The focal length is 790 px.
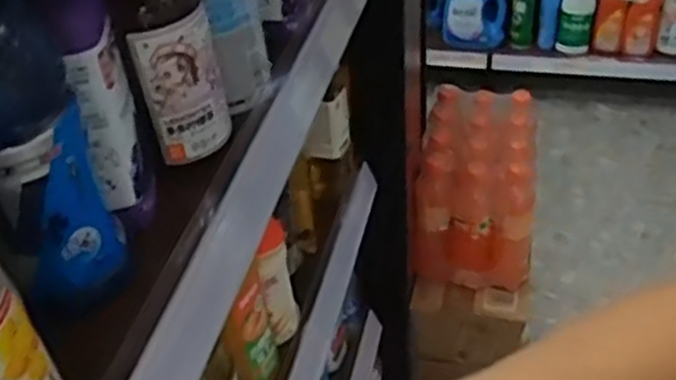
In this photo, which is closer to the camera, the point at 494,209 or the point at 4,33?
the point at 4,33

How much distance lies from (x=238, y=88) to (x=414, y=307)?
0.833 meters

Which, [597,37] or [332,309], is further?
[597,37]

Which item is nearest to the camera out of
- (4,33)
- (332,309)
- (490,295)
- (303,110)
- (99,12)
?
(4,33)

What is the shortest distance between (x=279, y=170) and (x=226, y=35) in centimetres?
11.1

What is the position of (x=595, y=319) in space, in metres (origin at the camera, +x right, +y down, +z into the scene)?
(0.129, 0.065, 0.391)

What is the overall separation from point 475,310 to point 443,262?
0.341 feet

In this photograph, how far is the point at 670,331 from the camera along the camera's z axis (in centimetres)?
38.8

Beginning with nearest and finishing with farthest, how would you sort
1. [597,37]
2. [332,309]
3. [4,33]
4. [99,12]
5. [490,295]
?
1. [4,33]
2. [99,12]
3. [332,309]
4. [490,295]
5. [597,37]

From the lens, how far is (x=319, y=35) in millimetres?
707

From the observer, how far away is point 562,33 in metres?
2.520

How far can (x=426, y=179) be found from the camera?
1.205 metres

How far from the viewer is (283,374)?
2.683 ft

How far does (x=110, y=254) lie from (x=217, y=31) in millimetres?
188

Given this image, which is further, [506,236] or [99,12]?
[506,236]

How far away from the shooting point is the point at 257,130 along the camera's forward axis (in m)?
0.598

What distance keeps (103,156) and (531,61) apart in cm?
216.9

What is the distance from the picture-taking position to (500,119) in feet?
4.175

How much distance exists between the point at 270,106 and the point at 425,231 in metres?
0.706

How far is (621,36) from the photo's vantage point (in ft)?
7.758

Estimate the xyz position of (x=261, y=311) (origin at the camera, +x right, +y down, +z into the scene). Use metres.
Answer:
(-0.072, 0.115, 0.742)

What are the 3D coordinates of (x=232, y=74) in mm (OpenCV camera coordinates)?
(-77, -84, 580)

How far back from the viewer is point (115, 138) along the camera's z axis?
0.467m
